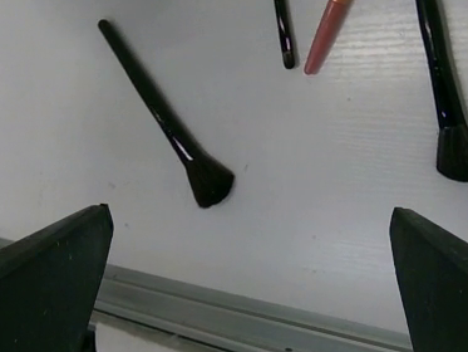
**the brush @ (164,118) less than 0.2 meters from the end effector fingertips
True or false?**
False.

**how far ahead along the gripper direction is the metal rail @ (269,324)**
7.1 centimeters.

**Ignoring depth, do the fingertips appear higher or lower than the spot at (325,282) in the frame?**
Higher.

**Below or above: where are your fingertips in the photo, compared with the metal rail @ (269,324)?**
Above.

